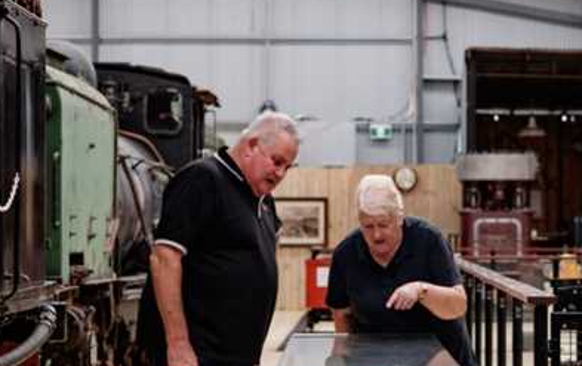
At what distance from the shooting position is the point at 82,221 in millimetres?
11722

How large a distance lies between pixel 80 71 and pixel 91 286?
1.97m

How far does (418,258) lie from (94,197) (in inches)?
261

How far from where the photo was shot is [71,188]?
11192 millimetres

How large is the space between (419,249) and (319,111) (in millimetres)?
27099

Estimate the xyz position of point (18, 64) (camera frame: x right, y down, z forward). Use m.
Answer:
(-1.47, -0.64, 8.27)

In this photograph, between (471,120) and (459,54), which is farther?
(459,54)

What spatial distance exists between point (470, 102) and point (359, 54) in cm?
585

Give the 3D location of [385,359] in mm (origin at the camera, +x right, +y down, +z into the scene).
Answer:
(315, 587, 5000)

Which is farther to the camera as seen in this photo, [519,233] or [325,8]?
[325,8]

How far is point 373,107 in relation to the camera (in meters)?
33.0

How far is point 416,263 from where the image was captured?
5.93 m

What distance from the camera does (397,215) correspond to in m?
5.85

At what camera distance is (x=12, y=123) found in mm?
8169

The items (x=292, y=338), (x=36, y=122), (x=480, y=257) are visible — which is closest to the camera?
(x=292, y=338)

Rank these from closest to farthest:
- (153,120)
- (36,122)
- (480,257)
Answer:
(36,122)
(153,120)
(480,257)

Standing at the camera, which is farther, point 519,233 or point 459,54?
point 459,54

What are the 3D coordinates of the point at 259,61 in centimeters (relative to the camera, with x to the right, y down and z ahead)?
(-67, -262, 3286)

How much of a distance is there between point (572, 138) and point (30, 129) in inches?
997

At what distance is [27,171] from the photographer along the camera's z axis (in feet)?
27.8

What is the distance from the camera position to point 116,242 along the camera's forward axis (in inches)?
552

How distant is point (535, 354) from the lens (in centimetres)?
756

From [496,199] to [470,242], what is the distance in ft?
3.07
